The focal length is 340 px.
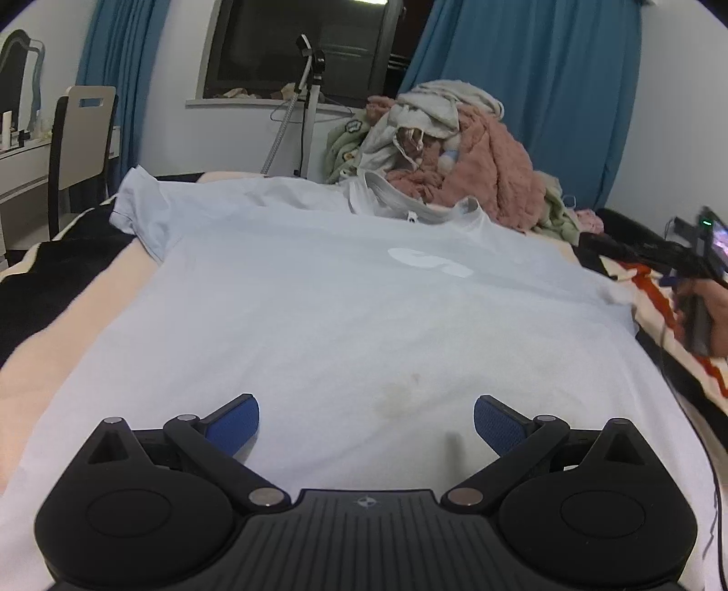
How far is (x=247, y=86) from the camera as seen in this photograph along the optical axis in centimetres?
133.0

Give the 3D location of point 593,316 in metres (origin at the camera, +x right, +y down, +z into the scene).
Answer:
(0.292, -0.001, 0.368)

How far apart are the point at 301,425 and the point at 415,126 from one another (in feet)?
3.739

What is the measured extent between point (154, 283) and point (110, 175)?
5.269 feet

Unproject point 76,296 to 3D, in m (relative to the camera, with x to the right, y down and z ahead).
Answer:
(-0.233, -0.017, 0.196)

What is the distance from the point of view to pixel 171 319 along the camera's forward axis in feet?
0.684

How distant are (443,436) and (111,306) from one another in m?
0.251

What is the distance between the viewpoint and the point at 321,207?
445 mm

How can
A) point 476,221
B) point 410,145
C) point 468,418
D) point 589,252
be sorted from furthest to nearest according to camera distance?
point 410,145
point 589,252
point 476,221
point 468,418

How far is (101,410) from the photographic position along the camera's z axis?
0.444ft

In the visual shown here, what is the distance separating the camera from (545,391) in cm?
22.3

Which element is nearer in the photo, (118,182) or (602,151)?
(118,182)

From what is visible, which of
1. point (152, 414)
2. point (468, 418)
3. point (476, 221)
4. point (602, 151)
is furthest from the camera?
point (602, 151)

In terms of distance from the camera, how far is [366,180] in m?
0.483

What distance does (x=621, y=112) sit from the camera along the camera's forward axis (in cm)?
134.2

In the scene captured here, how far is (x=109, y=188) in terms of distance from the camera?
1230 mm

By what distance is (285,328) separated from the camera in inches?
8.87

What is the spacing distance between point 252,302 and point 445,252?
0.258 m

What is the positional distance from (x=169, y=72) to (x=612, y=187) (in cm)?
262.1

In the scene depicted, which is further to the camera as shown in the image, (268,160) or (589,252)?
(268,160)

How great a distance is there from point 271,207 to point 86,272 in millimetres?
245

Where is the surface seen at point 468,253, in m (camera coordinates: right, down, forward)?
(0.134, -0.084, 0.434)

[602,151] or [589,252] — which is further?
[602,151]
